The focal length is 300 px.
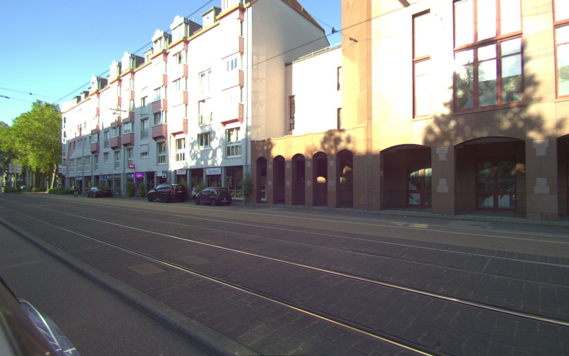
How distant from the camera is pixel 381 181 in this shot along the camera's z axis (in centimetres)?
1683

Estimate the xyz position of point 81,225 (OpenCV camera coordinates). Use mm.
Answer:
(-6260, 1466, 9316)

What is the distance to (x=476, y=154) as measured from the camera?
16433mm

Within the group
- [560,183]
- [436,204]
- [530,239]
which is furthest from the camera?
[436,204]

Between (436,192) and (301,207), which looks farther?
(301,207)

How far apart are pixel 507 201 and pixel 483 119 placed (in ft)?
16.6

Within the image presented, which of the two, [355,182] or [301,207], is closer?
[301,207]

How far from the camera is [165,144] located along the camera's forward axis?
32.6 m

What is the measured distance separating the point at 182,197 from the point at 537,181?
25.7 meters

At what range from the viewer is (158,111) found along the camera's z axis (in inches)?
1313

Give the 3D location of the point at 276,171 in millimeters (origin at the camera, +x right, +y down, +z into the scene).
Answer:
(-257, -427, 22420)

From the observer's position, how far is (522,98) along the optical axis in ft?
42.2

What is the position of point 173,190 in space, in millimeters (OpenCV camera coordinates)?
(-9729, 1150, 27026)

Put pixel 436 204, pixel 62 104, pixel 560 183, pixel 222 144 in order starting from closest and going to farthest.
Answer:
pixel 560 183, pixel 436 204, pixel 222 144, pixel 62 104

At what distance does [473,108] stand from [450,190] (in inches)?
151

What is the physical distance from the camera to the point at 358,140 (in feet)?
57.6

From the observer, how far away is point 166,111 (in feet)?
107

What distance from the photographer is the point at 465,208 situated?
15.3 metres

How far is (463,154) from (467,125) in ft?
10.8

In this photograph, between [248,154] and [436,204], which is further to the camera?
[248,154]

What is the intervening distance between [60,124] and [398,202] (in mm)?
75510

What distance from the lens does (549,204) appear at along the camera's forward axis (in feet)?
39.5

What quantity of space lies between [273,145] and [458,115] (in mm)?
12003
